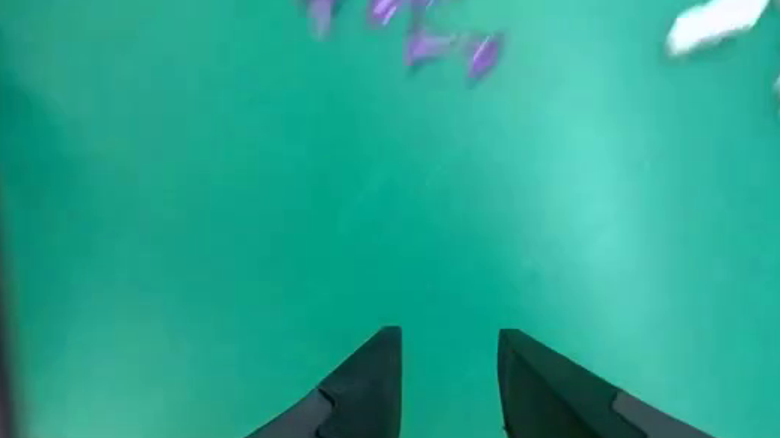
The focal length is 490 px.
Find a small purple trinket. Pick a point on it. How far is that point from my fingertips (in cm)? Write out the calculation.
Where the fingertips would meet: at (453, 348), depth ≈ 10.9 cm
Small purple trinket: at (486, 45), depth ≈ 23.7 cm
Forward = object depth − fingertip depth = 23.7 − 10.9 = 12.8 cm
Right of the fingertips ≈ 2.9 cm
Down from the fingertips ≈ -12.6 cm
Total distance = √(forward² + right² + down²) = √(12.8² + 2.9² + (-12.6)²) = 18.2 cm
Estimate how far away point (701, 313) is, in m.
0.223
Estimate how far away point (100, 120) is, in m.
0.267
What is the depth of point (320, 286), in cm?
24.8
